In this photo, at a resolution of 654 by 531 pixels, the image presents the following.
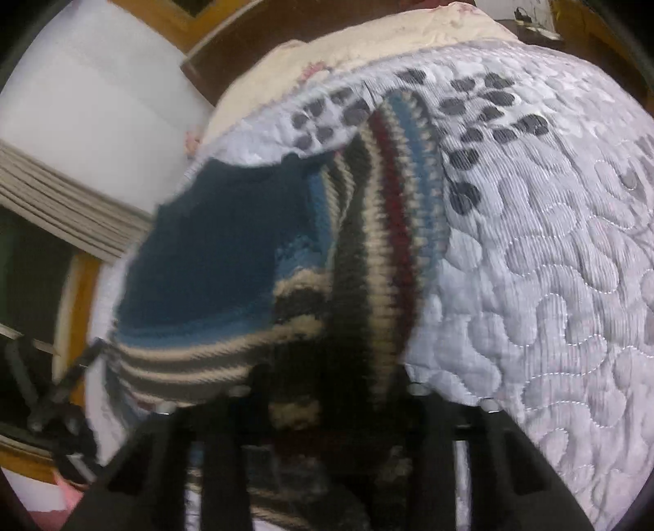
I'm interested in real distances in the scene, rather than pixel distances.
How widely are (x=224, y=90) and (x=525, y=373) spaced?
75.03 inches

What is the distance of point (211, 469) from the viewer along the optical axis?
4.4 centimetres

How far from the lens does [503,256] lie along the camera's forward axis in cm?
10.0

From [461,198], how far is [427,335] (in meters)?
0.07

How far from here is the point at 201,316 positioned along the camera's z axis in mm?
167

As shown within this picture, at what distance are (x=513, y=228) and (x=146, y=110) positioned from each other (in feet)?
7.74

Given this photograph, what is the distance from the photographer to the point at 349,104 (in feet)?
0.58

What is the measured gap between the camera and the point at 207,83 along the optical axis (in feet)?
3.83

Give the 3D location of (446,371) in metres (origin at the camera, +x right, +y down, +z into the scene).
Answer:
(0.057, 0.044, 0.104)

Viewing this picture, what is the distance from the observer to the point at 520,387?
0.08 metres

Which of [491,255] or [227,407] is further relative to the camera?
[491,255]

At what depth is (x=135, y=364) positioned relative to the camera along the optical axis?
185mm

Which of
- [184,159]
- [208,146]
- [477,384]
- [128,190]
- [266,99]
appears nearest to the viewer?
[477,384]

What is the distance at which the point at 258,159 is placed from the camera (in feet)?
0.70

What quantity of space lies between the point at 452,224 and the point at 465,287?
3.4 centimetres

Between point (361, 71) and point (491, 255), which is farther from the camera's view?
point (361, 71)

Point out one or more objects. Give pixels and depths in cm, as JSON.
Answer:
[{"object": "sweater", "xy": [212, 253], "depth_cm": 17.5}, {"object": "bedspread", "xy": [531, 245], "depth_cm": 9.0}]

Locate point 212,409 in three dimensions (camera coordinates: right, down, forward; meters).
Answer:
(-0.039, 0.045, 0.071)
